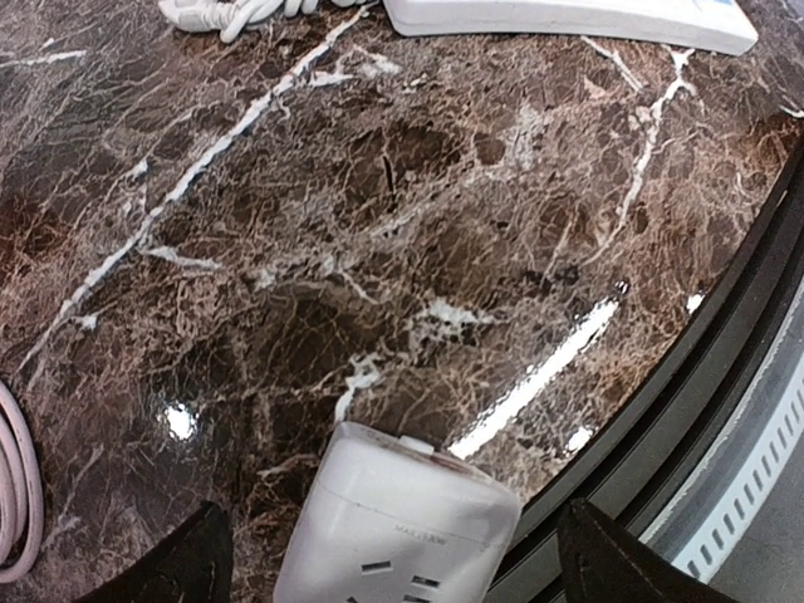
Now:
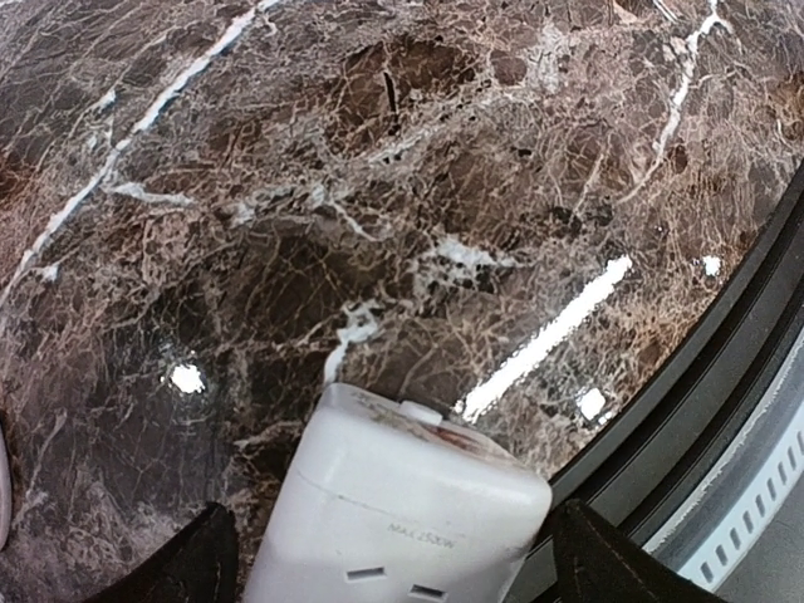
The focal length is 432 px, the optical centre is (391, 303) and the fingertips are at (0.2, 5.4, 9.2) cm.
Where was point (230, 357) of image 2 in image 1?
[255, 400]
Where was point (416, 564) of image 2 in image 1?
[416, 559]
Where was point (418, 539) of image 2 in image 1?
[418, 538]
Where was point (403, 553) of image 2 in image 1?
[406, 549]
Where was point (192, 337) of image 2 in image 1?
[222, 383]
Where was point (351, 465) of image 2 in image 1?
[365, 479]
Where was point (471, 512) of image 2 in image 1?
[459, 516]
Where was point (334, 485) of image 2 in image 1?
[353, 495]
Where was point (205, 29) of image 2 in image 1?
[227, 110]
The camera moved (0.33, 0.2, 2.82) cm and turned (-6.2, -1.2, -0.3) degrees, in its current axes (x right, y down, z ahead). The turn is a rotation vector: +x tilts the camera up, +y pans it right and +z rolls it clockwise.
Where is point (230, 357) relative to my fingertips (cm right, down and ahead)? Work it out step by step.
In image 1: (255, 400)
Lens distortion: small
Corrected for the turn = (255, 400) rotated by (6.2, 1.2, 0.3) degrees = (267, 351)
Parallax in x = 267 - 230 = 37 px
Pixels from centre = 267 - 391 = -124 px
Depth = (focal length · move right - pixels from centre · move ahead) / parallax = (432 · 0.33 - (-124) · 2.82) / 37 = (142.56 - (-349.68)) / 37 = 492.24 / 37 = 13.3 cm
Right of the camera ≈ -5.2 cm
Down from the camera ≈ 1.8 cm
From the fingertips = (right, down, depth) - fingertips = (-5.2, 1.8, 13.3) - (0.2, 5.4, 9.2) = (-5.4, -3.6, 4.1) cm
Is that point where the fingertips would close? no
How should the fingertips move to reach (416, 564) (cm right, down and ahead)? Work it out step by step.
In image 1: (416, 559)
Lens distortion: large, but it mostly cancels out here
Corrected for the turn = (416, 559) rotated by (6.2, 1.2, 0.3) degrees = (422, 500)
Parallax in y = 500 - 564 = -64 px
Pixels from centre = 500 - 303 = 197 px
Depth = (focal length · move down - pixels from centre · move ahead) / parallax = (432 · 0.2 - 197 · 2.82) / (-64) = (86.4 - 555.54) / (-64) = -469.14 / (-64) = 7.3 cm
Right of the camera ≈ 0.5 cm
Down from the camera ≈ 5.1 cm
From the fingertips = (right, down, depth) - fingertips = (0.5, 5.1, 7.3) - (0.2, 5.4, 9.2) = (0.3, -0.3, -1.9) cm
Is that point where the fingertips would close? maybe
